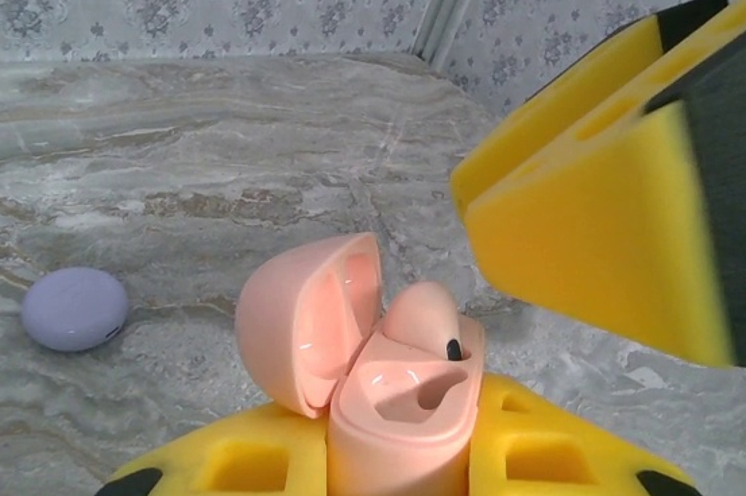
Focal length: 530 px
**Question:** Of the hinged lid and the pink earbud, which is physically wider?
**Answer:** the hinged lid

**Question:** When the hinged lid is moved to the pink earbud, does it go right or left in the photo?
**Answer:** right

